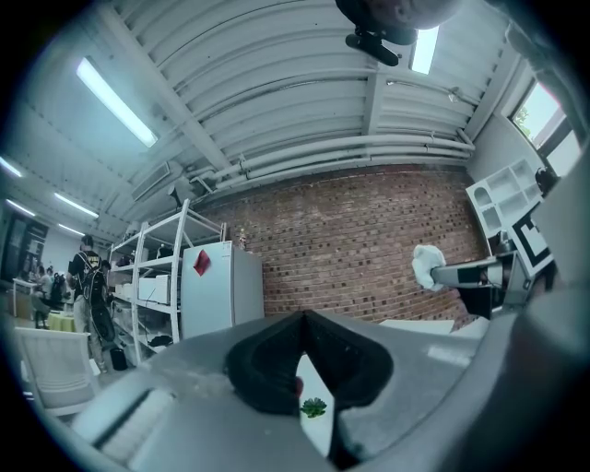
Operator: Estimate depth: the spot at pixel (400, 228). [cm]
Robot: Its depth is about 123 cm.
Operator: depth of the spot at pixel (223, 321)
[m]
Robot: 0.73 m, roughly.
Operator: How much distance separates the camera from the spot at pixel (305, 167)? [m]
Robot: Depth: 1.45 m.
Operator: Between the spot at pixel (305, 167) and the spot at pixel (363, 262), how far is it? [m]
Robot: ~1.17 m
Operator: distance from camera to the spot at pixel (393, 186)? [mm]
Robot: The depth is 1371 mm.
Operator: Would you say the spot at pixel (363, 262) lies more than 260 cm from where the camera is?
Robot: no
